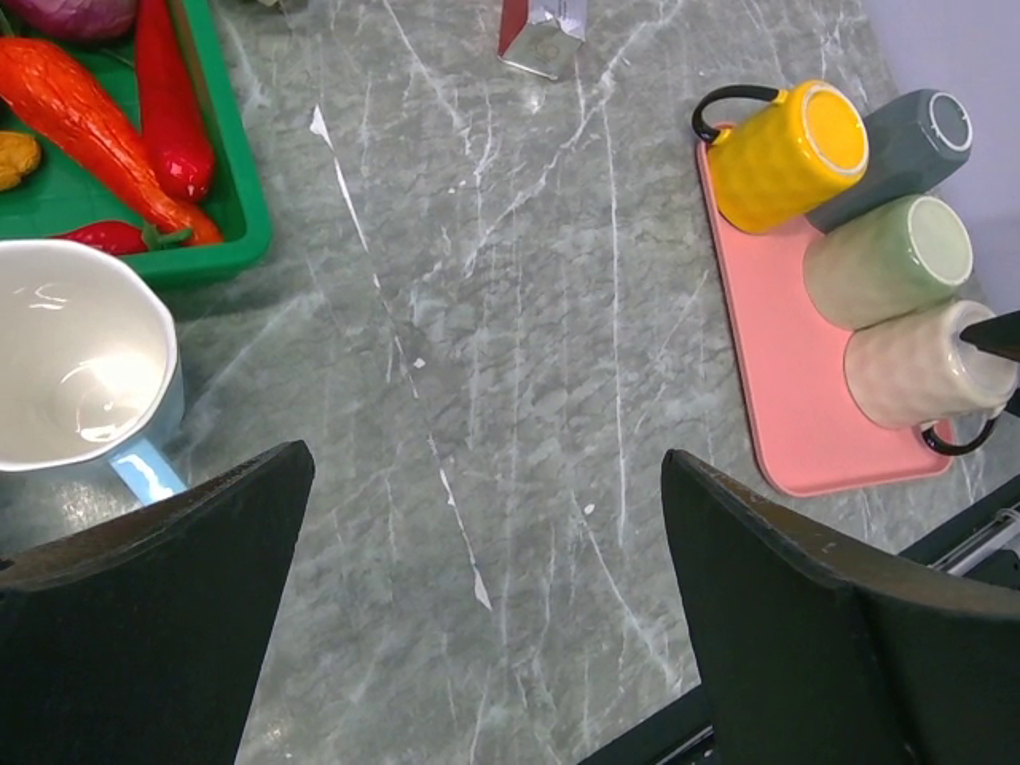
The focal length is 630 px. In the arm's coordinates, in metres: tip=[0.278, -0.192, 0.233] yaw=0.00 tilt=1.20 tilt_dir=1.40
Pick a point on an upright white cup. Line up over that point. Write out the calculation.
Upright white cup: pixel (72, 375)
Where the gripper would land: (341, 520)
Offset right in the picture ≈ -0.134 m
Offset up in the picture ≈ 0.061 m
Picture right, in the arm's axes = (cos(yaw), sin(yaw)) = (cos(0.00), sin(0.00)) = (1.000, 0.000)
Picture up, in the arm's axes = (-sin(yaw), cos(yaw)) = (0.000, 1.000)
Move = offset right × picture right + offset up × picture up = -0.134 × (1.000, 0.000) + 0.061 × (0.000, 1.000) = (-0.134, 0.061) m
Goal = tip + move = (0.278, -0.192) + (-0.134, 0.061) = (0.144, -0.131) m
Distance to move = √((-0.134)² + 0.061²) = 0.147 m
Lined up to begin with (within 0.02 m)? 0.147 ≥ 0.02, so no
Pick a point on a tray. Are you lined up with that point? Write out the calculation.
Tray: pixel (765, 319)
Where the gripper would land: (341, 520)
Offset right in the picture ≈ 0.315 m
Offset up in the picture ≈ 0.168 m
Picture right, in the arm's axes = (cos(yaw), sin(yaw)) = (cos(0.00), sin(0.00)) = (1.000, 0.000)
Picture up, in the arm's axes = (-sin(yaw), cos(yaw)) = (0.000, 1.000)
Move = offset right × picture right + offset up × picture up = 0.315 × (1.000, 0.000) + 0.168 × (0.000, 1.000) = (0.315, 0.168) m
Goal = tip + move = (0.278, -0.192) + (0.315, 0.168) = (0.593, -0.024) m
Distance to move = √(0.315² + 0.168²) = 0.357 m
Lined up (within 0.02 m)? 0.357 ≥ 0.02, so no
